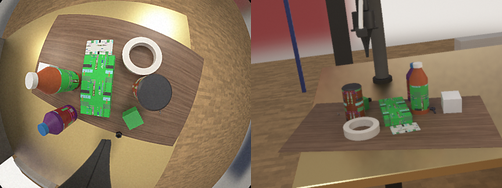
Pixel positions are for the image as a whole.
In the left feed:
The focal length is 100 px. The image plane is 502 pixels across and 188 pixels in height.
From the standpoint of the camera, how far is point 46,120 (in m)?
0.170

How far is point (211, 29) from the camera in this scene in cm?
88.6

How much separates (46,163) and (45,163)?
0.014 meters

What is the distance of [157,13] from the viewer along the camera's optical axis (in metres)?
0.249

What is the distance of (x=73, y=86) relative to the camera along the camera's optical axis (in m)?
0.235

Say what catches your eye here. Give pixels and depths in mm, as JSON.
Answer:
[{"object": "bottle", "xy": [53, 80], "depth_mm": 151}, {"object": "block", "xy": [132, 118], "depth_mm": 244}, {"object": "nut", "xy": [118, 133], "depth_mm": 284}, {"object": "box", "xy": [97, 84], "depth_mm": 252}, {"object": "card", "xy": [99, 47], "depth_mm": 264}, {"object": "can", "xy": [152, 92], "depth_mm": 157}]

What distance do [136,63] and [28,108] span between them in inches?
20.35

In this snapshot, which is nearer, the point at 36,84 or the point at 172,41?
the point at 36,84

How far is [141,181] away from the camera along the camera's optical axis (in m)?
0.328

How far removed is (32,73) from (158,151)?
0.426m

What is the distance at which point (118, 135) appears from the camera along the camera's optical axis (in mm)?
296

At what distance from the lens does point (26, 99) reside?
0.284 meters

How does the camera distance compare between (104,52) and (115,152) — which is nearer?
(104,52)

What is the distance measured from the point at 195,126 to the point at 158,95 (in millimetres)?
1370

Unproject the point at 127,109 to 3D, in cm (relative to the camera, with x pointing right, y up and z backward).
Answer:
(0.7, -4.5, -28.5)

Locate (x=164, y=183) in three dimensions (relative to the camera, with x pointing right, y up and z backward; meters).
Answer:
(0.778, -1.764, -1.200)

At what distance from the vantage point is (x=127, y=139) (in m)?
0.298

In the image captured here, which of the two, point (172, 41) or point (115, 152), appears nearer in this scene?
point (172, 41)
